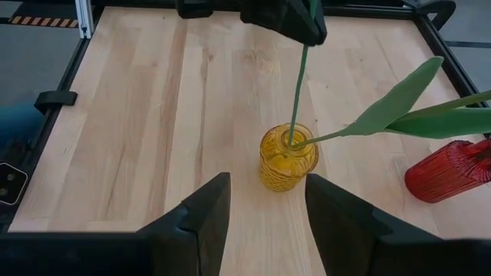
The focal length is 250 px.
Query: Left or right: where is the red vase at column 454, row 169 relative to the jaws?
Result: right
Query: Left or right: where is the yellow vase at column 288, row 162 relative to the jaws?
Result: right
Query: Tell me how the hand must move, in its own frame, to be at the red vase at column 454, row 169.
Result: right by 242 mm, down by 85 mm, forward by 172 mm
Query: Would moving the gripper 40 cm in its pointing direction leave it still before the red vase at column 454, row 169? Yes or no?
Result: no
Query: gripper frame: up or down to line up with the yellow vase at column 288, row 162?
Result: down
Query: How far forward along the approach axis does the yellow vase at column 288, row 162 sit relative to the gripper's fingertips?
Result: 152 mm
